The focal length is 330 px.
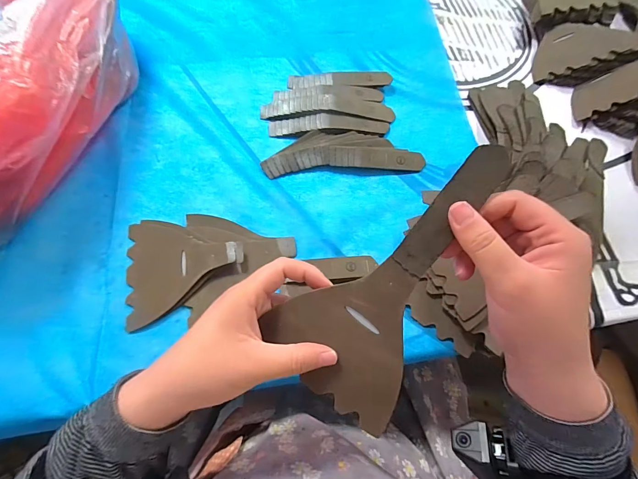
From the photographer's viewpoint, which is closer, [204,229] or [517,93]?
[204,229]

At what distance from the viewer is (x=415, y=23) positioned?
0.573 metres

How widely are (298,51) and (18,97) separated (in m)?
0.370

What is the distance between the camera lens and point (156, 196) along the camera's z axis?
42.6cm

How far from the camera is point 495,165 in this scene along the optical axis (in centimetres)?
20.9

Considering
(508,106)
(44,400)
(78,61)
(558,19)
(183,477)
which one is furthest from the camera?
(558,19)

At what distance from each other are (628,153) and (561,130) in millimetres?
95

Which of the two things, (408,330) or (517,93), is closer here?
(408,330)

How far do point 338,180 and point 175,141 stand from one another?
0.231 metres

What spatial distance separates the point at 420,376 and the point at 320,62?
1.670ft

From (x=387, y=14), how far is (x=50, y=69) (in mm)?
507

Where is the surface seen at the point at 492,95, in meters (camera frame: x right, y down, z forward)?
(0.264, -0.220, 0.509)

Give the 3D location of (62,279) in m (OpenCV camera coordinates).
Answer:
(-0.292, 0.046, 0.380)

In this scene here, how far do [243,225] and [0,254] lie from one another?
0.913ft

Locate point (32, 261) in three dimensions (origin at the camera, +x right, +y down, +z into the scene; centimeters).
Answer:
(-32.9, 2.5, 38.3)

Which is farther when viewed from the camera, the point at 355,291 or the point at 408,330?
the point at 408,330

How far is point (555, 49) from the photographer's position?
21.29 inches

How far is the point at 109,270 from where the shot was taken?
38.6cm

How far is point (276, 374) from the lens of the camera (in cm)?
23.2

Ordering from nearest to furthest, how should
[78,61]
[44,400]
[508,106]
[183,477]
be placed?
[183,477], [44,400], [78,61], [508,106]

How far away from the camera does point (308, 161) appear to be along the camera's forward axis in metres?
0.441

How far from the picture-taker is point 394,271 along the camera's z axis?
23.5 cm

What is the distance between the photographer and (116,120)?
18.50 inches
